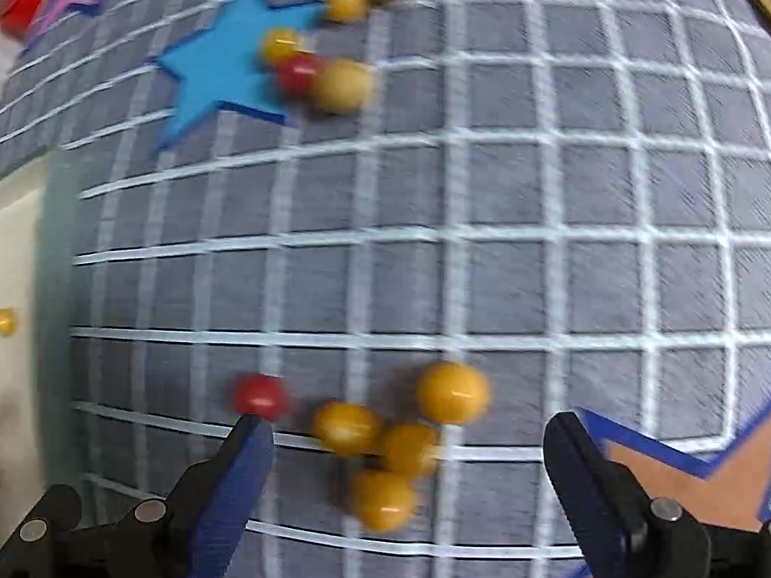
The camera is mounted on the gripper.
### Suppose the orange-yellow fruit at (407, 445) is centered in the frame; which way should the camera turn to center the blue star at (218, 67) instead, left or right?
Left

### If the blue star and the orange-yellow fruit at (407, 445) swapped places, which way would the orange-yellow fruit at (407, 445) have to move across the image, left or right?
Left

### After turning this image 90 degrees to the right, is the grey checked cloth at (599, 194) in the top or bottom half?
Bottom

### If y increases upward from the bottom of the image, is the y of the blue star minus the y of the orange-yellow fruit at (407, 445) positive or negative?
Positive

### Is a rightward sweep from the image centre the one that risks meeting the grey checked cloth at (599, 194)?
Yes

